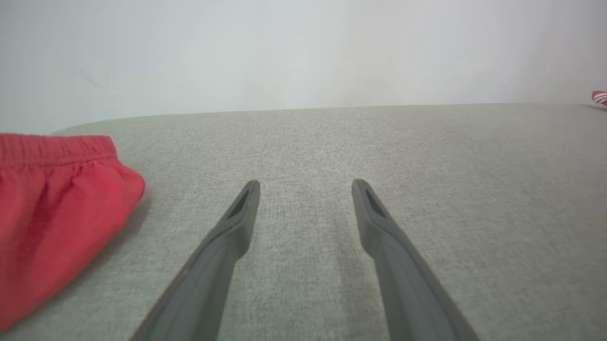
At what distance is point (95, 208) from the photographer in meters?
0.11

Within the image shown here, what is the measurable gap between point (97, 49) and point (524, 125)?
61.9 cm

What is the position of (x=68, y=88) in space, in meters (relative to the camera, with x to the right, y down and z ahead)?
(-0.427, -0.168, 0.393)

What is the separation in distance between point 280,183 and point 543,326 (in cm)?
14.6

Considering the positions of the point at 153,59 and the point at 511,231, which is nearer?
the point at 511,231

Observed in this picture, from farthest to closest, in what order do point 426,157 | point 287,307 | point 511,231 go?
point 426,157, point 511,231, point 287,307

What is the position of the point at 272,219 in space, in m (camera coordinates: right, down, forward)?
(-0.018, 0.022, 0.132)

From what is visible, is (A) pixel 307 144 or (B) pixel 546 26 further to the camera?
(B) pixel 546 26

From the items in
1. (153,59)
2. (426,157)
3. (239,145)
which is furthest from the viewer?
(153,59)

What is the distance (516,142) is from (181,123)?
339mm

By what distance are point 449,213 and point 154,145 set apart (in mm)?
244

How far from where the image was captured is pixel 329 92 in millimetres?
450

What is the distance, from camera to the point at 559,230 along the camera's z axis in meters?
0.12

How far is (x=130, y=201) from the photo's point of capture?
0.12 m

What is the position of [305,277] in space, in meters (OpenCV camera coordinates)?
(0.001, 0.044, 0.105)

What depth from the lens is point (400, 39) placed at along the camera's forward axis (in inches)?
16.10

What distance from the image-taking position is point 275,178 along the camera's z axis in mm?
161

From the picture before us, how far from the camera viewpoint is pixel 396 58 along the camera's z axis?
0.43 m

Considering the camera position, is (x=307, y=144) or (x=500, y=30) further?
(x=500, y=30)

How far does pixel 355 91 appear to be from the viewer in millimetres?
455

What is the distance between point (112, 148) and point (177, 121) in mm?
145

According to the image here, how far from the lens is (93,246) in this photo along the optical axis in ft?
0.34

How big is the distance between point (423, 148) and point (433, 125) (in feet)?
0.19
